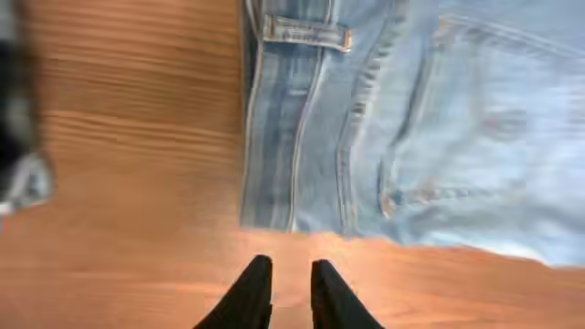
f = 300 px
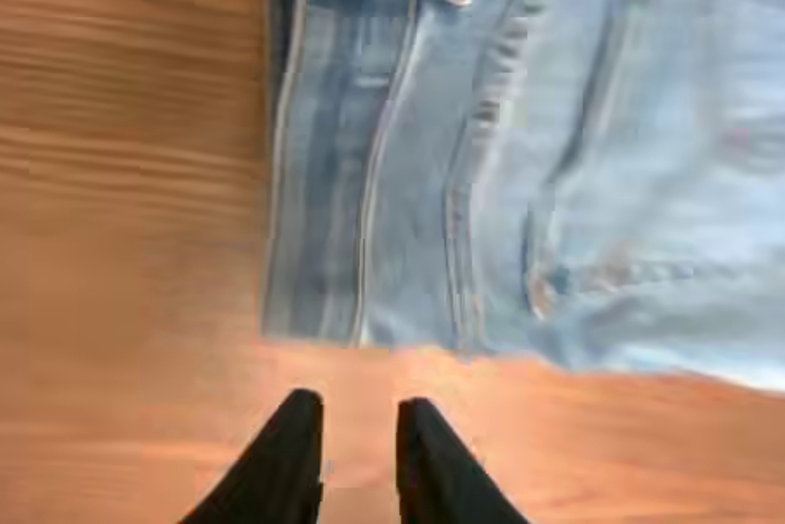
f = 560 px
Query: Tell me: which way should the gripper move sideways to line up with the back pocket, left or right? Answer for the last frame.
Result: right
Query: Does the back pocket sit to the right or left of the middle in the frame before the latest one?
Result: right
